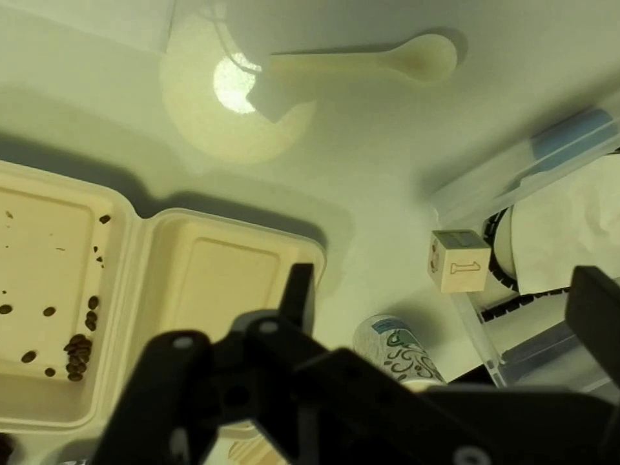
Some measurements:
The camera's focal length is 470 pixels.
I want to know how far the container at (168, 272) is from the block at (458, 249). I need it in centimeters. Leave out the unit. 25.7
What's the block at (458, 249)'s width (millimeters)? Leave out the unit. 37
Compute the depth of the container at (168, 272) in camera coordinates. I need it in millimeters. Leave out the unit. 411
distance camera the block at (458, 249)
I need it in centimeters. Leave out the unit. 28.9
